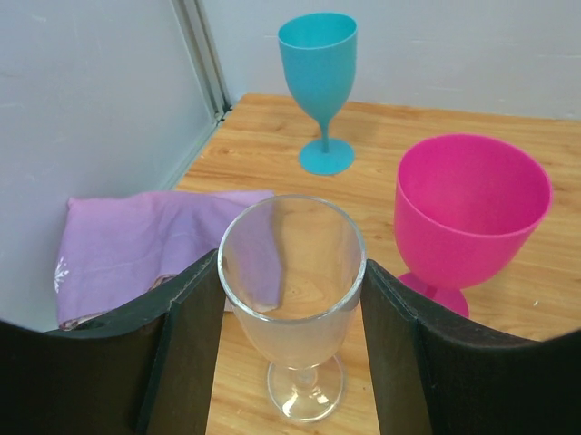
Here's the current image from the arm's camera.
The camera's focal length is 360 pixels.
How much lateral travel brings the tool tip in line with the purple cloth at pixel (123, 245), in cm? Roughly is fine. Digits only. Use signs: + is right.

-18

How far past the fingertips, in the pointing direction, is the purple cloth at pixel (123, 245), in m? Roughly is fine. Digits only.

0.13

